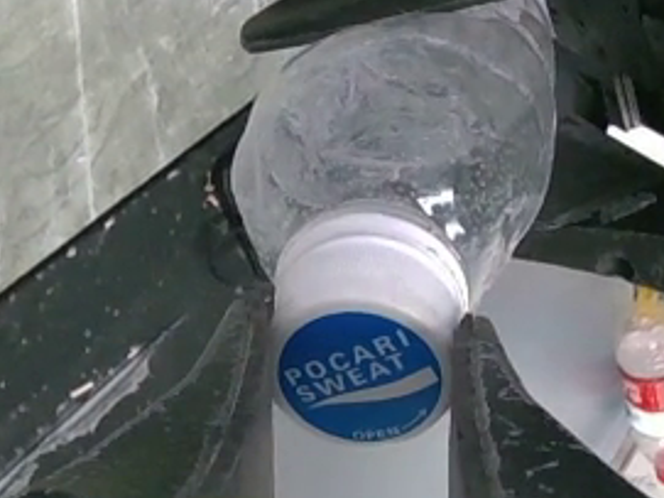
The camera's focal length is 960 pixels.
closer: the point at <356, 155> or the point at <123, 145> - the point at <356, 155>
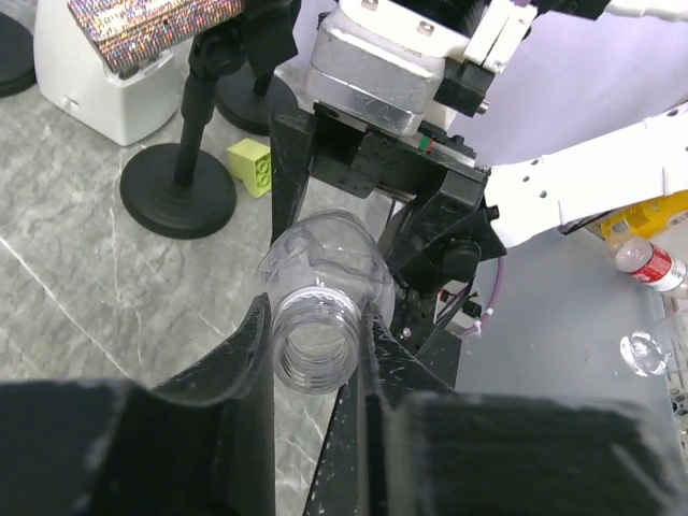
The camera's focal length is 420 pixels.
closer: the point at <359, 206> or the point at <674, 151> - the point at <674, 151>
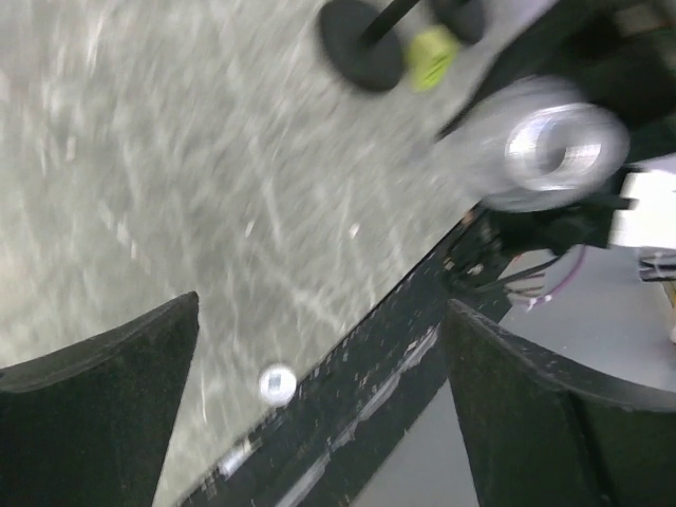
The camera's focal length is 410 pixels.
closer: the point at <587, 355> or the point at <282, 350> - the point at <282, 350>
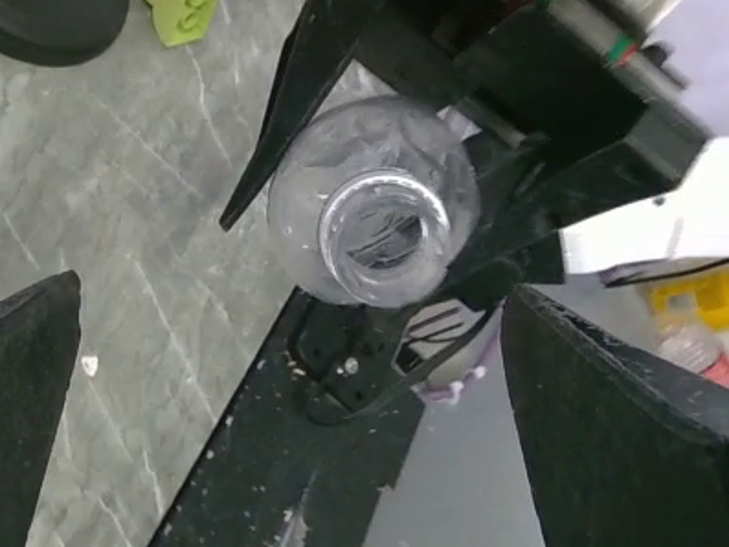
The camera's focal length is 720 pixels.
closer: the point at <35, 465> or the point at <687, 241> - the point at <35, 465>
